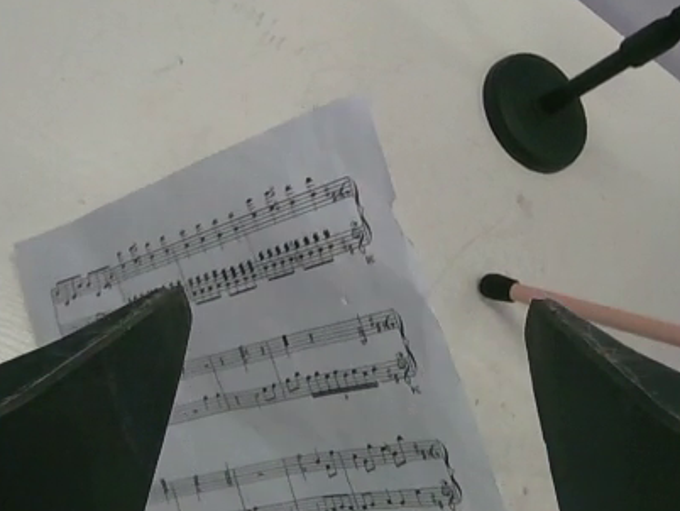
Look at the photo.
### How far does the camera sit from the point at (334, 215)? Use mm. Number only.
250

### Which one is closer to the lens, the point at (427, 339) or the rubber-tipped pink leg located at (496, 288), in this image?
point at (427, 339)

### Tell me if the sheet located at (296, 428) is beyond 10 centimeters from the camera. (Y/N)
Y

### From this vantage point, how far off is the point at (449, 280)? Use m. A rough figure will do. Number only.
0.48

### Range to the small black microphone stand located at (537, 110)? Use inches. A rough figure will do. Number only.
22

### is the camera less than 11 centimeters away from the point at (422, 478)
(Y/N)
N

